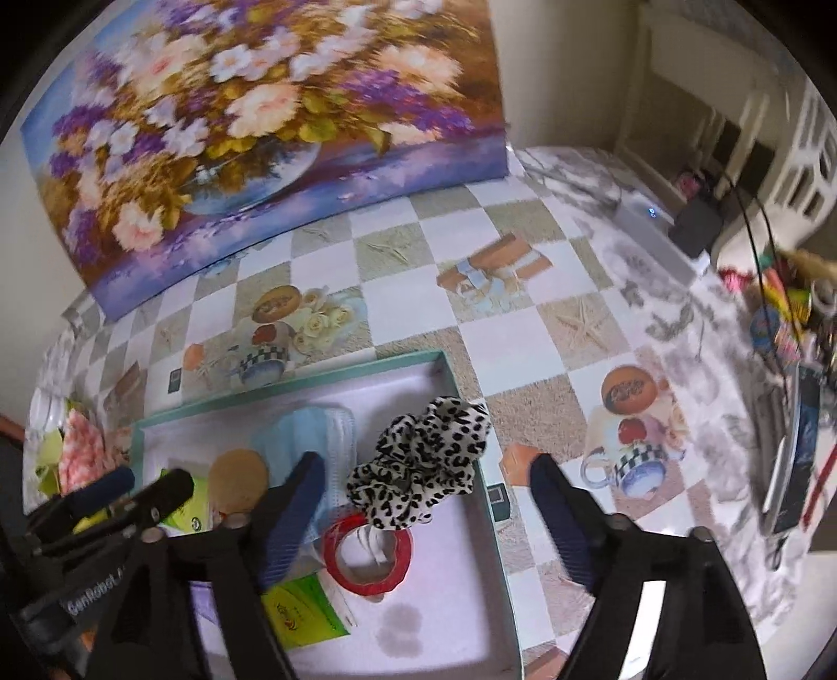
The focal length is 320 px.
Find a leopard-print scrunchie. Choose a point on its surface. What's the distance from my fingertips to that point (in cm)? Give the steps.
Where the fingertips would meet: at (426, 457), depth ≈ 12.9 cm
Leopard-print scrunchie: at (419, 463), depth ≈ 18.0 cm
Forward = object depth − fingertip depth = 18.0 − 12.9 = 5.1 cm
Right of the fingertips ≈ -0.4 cm
Down from the fingertips ≈ 1.8 cm
Distance = √(forward² + right² + down²) = √(5.1² + (-0.4)² + 1.8²) = 5.4 cm
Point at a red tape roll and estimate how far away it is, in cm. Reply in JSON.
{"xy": [366, 555], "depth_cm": 18.2}
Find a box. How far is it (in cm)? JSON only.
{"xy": [444, 575], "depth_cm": 17.3}
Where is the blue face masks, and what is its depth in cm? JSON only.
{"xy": [314, 434], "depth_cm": 19.6}
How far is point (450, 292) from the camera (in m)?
0.26
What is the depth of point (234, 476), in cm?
18.9
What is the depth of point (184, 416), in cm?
21.4
